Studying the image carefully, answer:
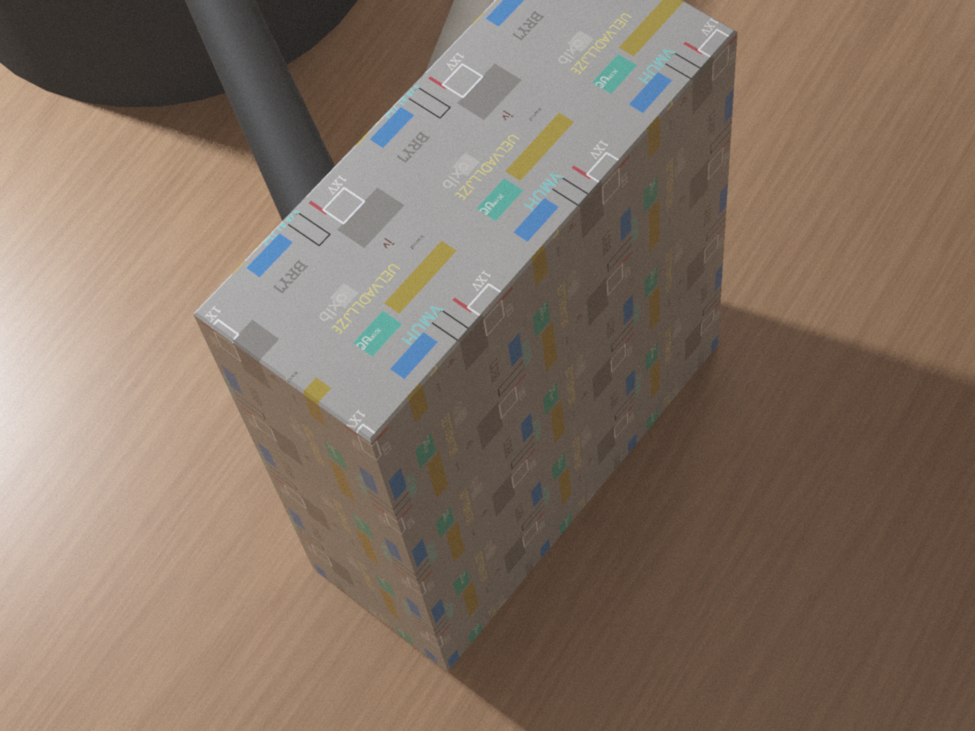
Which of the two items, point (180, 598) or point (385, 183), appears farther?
point (180, 598)

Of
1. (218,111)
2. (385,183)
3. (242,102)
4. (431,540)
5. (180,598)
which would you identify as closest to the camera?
(385,183)

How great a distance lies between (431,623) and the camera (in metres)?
0.58

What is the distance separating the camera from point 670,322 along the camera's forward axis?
605mm

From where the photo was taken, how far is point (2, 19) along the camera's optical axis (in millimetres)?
709

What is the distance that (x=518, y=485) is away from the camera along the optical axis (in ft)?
1.87

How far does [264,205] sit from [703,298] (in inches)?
7.56

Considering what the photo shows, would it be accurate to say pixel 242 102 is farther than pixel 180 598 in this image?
No

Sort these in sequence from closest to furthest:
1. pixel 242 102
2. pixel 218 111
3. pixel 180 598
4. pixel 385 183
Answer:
pixel 385 183
pixel 242 102
pixel 180 598
pixel 218 111

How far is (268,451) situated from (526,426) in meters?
0.08

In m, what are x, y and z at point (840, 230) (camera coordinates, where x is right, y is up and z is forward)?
(0.134, 0.051, 0.687)

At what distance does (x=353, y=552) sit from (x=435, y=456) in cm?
9.0

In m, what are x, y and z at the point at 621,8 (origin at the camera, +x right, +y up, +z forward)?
(0.038, 0.100, 0.509)

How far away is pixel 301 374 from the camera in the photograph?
0.46 meters

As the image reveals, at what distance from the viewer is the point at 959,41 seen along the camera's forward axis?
72.2 cm

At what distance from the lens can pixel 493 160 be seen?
48.9 centimetres

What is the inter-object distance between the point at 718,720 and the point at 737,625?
0.03 metres

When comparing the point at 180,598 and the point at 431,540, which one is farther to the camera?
the point at 180,598

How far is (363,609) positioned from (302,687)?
1.35 inches

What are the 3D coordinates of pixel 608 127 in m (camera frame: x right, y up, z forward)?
(0.033, 0.065, 0.491)

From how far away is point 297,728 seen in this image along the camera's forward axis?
61.6cm

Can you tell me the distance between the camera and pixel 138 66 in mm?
715

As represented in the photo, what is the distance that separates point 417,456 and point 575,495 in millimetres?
152
